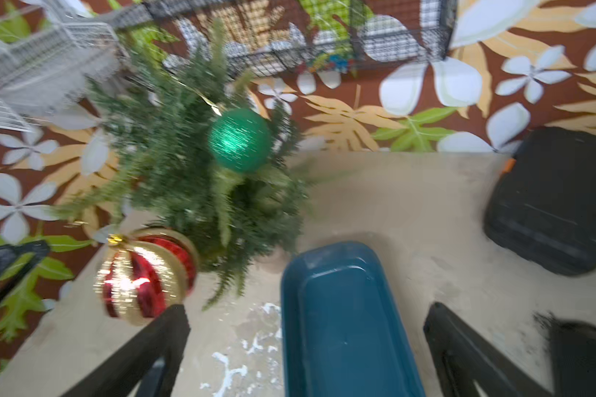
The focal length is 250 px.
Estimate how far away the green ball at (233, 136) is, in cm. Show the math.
Physical size ≈ 5.5 cm
Edges: (212, 126), (269, 154)
Size in the image = √((269 - 212)² + (154 - 126)²) = 64 px
Distance from the camera = focal length · physical size / size in the image = 250 · 5.5 / 64 = 21.5 cm
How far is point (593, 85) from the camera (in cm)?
41.5
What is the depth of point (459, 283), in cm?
39.5
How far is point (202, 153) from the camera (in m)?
0.29
